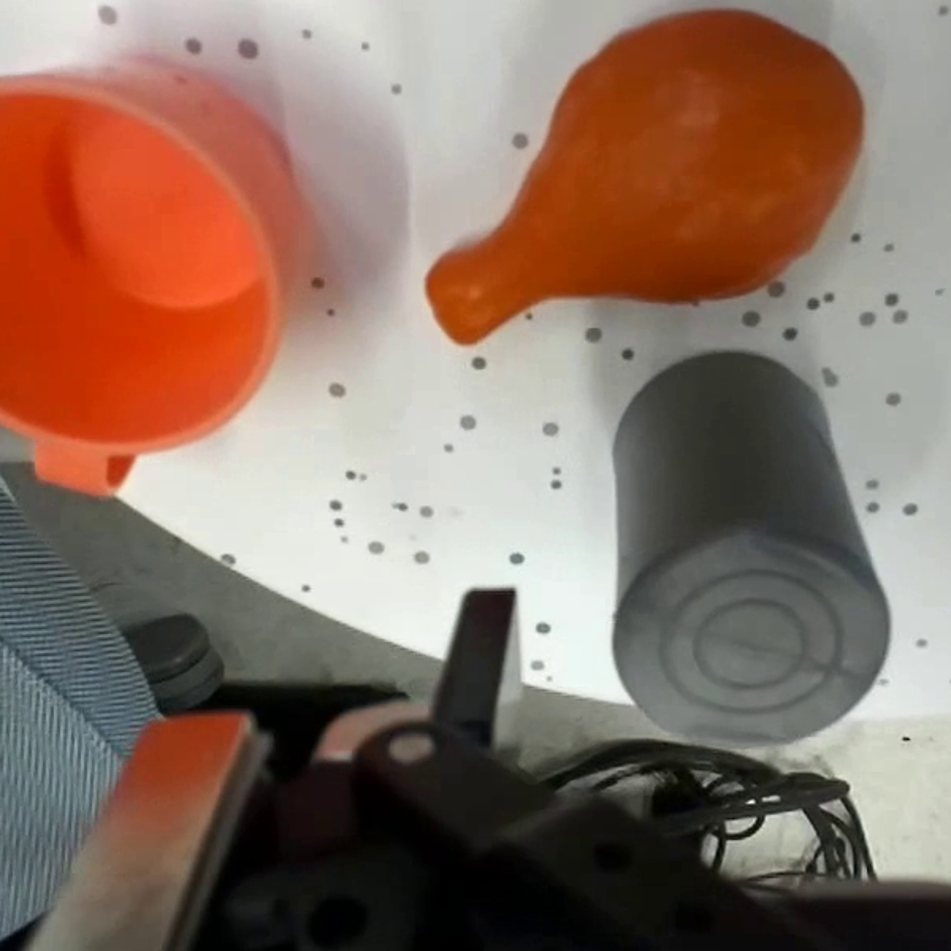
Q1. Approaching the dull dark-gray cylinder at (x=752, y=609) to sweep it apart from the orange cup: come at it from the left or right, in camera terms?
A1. left

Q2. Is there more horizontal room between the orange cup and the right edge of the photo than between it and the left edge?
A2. yes

